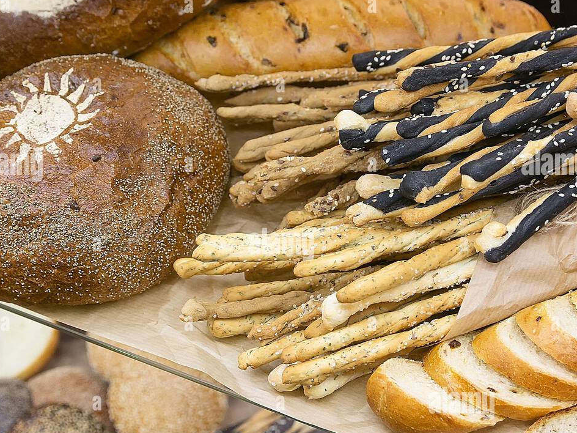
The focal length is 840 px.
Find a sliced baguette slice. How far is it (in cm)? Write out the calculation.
Position in the image: (485, 382)
Edges: (427, 353), (574, 404)
Size in pixels = √((574 - 427)² + (404 - 353)²) = 156 px
Physical size ≈ 10.1 cm
Distance from the camera = focal length × physical size / size in pixels = 840 × 10.1 / 156 = 54.4 cm
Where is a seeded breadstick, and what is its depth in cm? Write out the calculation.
Position in the image: (394, 244)
Edges: (296, 271), (491, 214)
Size in pixels = √((491 - 296)² + (271 - 214)²) = 203 px
Physical size ≈ 13.8 cm
Distance from the camera = focal length × physical size / size in pixels = 840 × 13.8 / 203 = 57.1 cm
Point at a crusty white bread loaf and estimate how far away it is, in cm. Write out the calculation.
Position in the image: (332, 29)
Edges: (138, 54), (535, 10)
Size in pixels = √((535 - 138)² + (54 - 10)²) = 399 px
Physical size ≈ 33.0 cm
Distance from the camera = focal length × physical size / size in pixels = 840 × 33.0 / 399 = 69.5 cm
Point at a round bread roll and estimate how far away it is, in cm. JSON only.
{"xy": [76, 181], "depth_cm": 60.2}
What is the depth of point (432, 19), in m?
0.70
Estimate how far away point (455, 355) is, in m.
0.56
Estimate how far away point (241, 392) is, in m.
0.59
